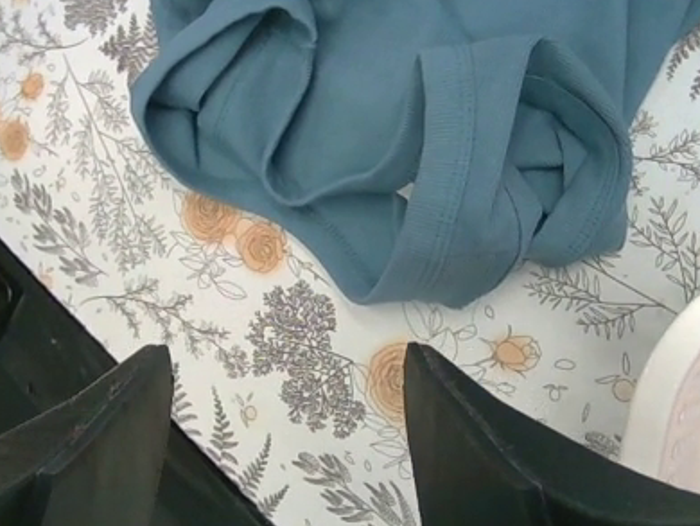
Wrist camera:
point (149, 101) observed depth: 366 mm.
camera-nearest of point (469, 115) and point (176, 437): Point (469, 115).
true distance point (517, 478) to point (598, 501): 11 mm.
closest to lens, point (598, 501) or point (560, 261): Point (598, 501).
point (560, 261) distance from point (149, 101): 221 mm.
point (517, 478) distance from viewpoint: 79 mm.
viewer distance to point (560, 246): 291 mm.
